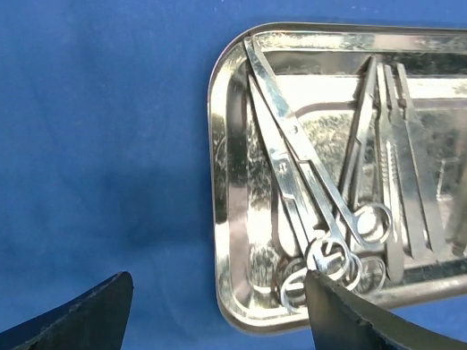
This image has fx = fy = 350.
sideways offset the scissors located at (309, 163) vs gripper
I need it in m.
0.047 m to the right
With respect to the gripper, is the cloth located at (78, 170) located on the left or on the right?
Left
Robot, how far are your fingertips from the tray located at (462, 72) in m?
0.181 m
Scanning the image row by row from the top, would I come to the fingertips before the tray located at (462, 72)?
No
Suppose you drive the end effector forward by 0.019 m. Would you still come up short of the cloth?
Yes
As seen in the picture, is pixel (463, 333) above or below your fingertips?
Below
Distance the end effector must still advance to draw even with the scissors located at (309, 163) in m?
0.066 m
